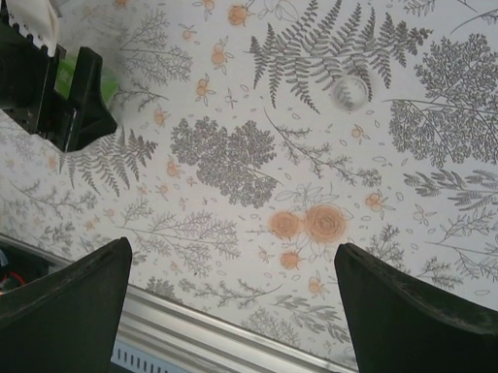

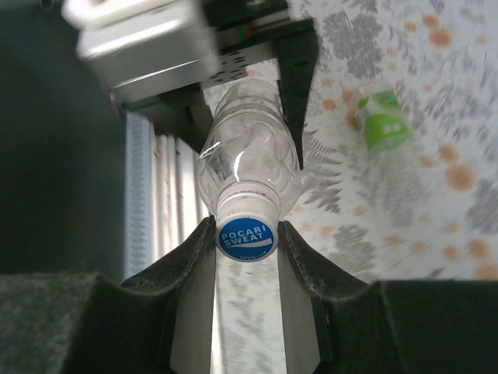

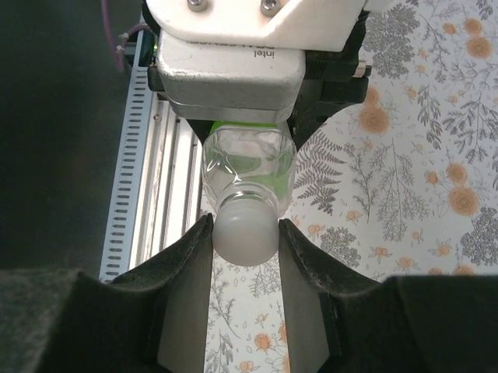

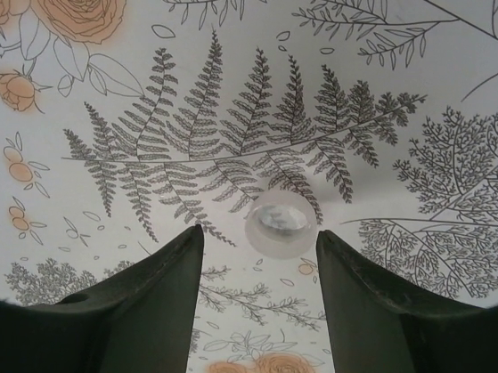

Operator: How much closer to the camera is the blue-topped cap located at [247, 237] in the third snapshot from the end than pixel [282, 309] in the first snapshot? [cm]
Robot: 30.0
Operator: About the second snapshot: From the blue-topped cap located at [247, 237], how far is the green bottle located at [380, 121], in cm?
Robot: 39.1
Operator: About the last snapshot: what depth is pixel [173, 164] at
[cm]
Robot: 16.6
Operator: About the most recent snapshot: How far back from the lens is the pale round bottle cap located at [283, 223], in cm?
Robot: 17.1
